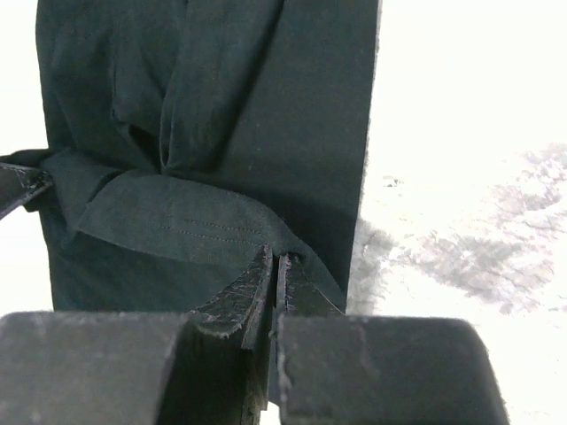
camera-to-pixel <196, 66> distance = 7.9 inches.
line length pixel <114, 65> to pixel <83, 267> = 6.3 inches.
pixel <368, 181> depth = 7.7 inches.
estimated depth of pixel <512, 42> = 6.3 inches.
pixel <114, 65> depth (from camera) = 8.9 inches.
